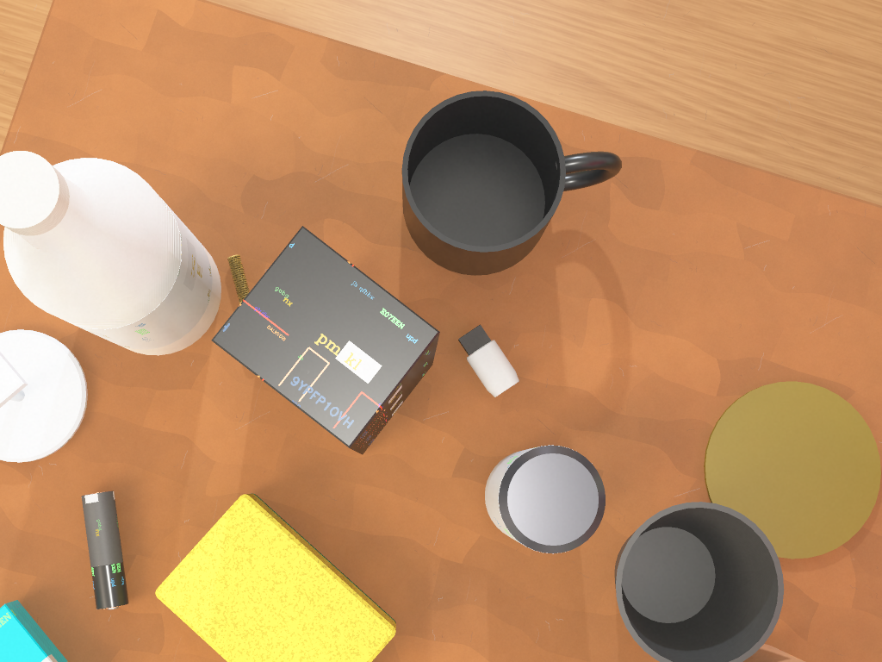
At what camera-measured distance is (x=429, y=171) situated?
2.801ft

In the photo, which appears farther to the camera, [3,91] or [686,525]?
[3,91]

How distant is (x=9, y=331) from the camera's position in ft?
2.743

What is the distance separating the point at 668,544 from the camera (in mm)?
835

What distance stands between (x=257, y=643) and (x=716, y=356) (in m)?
0.312

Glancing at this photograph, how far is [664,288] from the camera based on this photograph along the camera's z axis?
0.854 m

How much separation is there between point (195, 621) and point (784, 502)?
0.343 m

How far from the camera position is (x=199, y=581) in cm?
79.0

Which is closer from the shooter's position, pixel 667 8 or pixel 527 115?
pixel 527 115

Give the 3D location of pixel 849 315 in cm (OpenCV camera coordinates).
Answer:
(24.3, -0.9, 85.5)

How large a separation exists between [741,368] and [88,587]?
15.78 inches

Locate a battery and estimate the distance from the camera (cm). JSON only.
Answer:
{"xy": [105, 550], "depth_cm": 81.3}

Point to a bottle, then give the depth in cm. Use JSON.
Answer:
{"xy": [105, 252], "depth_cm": 62.2}

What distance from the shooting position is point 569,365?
0.848 m

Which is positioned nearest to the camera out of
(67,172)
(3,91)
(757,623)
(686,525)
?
(67,172)

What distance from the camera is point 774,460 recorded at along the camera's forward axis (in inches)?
33.12

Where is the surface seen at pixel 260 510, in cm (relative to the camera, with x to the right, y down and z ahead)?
(-10.0, 9.9, 79.5)

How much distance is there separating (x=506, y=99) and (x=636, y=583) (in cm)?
28.7

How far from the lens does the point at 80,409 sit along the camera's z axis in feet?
2.727
